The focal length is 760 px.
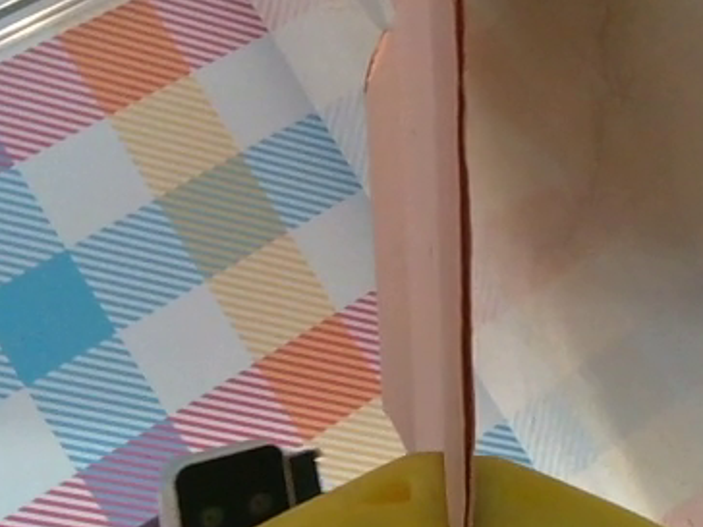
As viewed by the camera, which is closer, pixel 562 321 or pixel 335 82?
pixel 562 321

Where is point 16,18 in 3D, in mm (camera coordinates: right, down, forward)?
(-292, -217, 690)

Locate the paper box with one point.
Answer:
(416, 93)

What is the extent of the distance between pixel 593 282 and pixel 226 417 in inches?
19.25

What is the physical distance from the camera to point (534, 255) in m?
0.340

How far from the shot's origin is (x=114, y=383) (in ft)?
2.326

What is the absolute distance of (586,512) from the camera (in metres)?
0.074

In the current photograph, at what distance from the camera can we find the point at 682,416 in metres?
0.284

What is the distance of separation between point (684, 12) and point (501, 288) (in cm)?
28.7

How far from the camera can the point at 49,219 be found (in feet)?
2.325

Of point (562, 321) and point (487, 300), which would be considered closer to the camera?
point (562, 321)

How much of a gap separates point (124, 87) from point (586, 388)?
0.519 metres

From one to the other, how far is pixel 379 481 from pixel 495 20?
193 millimetres

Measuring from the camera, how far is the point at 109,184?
0.713m

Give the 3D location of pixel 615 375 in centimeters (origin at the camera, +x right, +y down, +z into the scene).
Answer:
(11.7, 5.0, 32.9)

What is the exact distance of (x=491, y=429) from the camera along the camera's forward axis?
0.706m

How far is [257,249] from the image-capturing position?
0.722 m

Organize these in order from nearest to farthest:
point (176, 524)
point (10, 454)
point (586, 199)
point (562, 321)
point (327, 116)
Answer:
1. point (586, 199)
2. point (176, 524)
3. point (562, 321)
4. point (327, 116)
5. point (10, 454)
